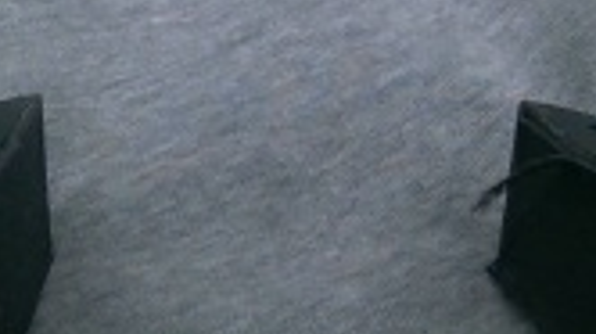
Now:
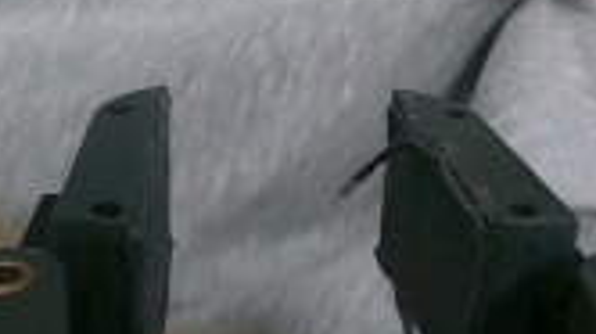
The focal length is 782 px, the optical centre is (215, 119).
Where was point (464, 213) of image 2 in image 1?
on the gripper
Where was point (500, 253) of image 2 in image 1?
on the gripper
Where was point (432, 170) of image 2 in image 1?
on the gripper
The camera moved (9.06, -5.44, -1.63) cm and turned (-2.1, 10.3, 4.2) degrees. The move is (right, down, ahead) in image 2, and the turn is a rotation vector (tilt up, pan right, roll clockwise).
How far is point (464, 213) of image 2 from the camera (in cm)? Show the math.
Match in image 1: it moves with the camera, so can't triangulate
Estimated depth ≈ 8.1 cm
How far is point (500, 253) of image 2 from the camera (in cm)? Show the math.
Match in image 1: it moves with the camera, so can't triangulate
Estimated depth ≈ 7.6 cm
